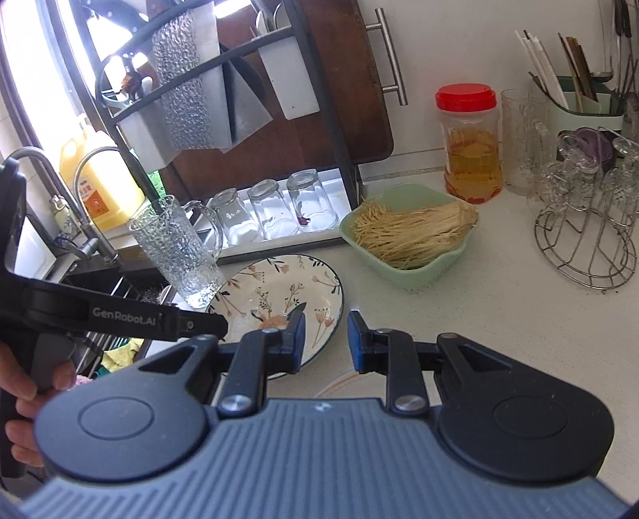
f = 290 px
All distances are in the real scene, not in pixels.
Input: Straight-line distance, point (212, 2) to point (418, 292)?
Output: 40.3 centimeters
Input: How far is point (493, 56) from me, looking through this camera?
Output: 33.5 centimeters
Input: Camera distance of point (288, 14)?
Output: 22.7 centimeters
